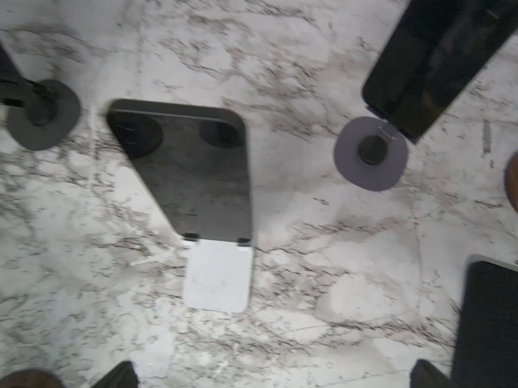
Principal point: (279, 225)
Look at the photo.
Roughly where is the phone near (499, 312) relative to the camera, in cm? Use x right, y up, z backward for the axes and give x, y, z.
(22.3, -8.4, -27.1)

